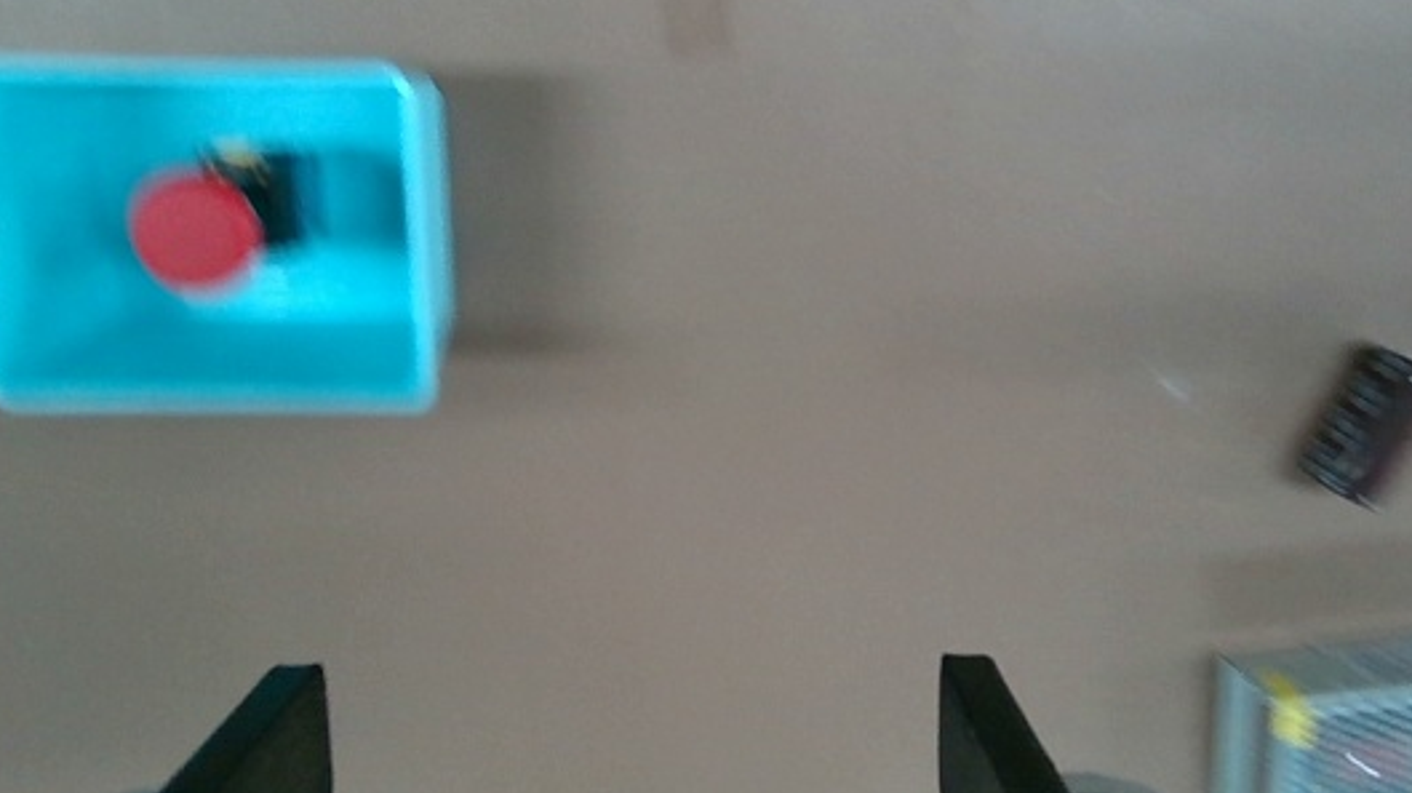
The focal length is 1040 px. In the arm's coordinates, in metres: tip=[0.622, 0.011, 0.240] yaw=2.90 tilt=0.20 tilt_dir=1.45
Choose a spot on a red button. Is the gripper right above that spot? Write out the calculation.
Red button: pixel (196, 228)
Spot straight below the gripper: (661, 271)
Offset right in the image ≈ -0.137 m
Offset up in the image ≈ 0.039 m
Image right, in the arm's axes = (cos(yaw), sin(yaw)) = (cos(2.90), sin(2.90)) = (-0.971, 0.239)
Image up, in the arm's axes = (-sin(yaw), cos(yaw)) = (-0.239, -0.971)
Move = offset right × image right + offset up × image up = -0.137 × (-0.971, 0.239) + 0.039 × (-0.239, -0.971) = (0.124, -0.071) m
Goal = tip + move = (0.622, 0.011) + (0.124, -0.071) = (0.746, -0.060) m
Distance to move = √(0.124² + (-0.071)²) = 0.143 m
Lined up (within 0.02 m)? 0.143 ≥ 0.02, so no
